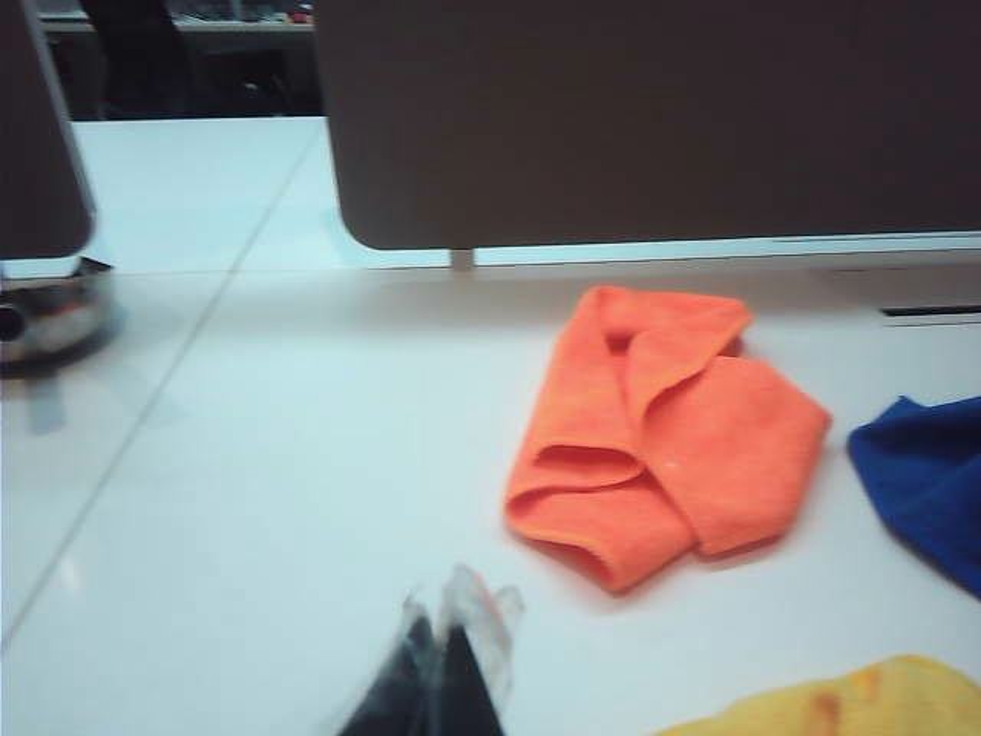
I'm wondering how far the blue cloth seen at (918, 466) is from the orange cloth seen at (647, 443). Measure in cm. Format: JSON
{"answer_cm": 14.3}

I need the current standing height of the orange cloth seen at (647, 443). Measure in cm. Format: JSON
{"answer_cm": 3.2}

